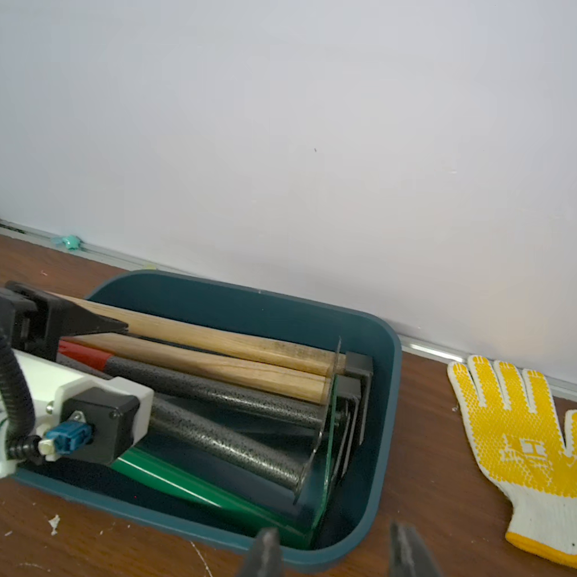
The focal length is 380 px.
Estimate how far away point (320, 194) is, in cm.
42.8
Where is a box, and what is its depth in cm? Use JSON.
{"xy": [387, 355], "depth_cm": 39.7}
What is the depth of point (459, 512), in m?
0.35
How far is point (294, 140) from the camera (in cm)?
40.3
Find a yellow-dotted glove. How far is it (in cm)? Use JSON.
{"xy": [523, 451], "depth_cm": 38.1}
